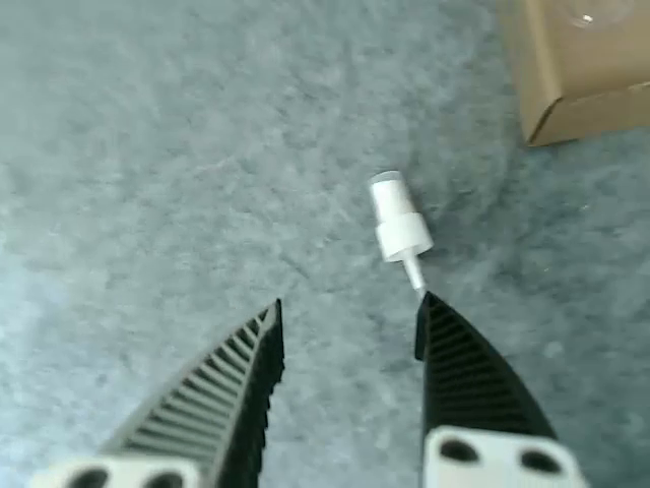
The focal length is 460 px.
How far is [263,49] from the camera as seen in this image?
26.7cm

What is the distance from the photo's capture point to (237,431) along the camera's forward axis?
8.5 cm

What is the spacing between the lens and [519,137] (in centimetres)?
22.8

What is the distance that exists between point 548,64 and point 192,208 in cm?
19.2

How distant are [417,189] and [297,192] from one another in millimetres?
65

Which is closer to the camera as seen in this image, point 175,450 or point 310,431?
point 175,450

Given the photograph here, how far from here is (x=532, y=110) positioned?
0.204 meters

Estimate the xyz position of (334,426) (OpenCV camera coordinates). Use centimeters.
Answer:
(0.5, 9.1, 23.4)

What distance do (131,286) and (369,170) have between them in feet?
0.506

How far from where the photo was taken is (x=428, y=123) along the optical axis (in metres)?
0.239

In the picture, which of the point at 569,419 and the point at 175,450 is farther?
the point at 569,419

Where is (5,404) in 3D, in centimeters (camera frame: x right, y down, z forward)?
(-19.8, 9.6, 28.2)

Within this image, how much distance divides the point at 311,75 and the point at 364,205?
0.266ft

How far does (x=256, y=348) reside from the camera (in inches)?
4.20

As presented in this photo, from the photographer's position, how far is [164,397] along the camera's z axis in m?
0.092

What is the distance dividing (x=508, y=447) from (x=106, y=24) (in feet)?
1.096

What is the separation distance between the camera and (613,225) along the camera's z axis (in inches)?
8.39

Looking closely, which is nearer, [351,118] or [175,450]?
[175,450]

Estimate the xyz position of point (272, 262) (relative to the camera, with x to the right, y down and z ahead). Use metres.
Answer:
(-0.029, 0.008, 0.250)

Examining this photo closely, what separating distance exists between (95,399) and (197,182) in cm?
14.0

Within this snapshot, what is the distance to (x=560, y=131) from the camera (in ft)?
0.692
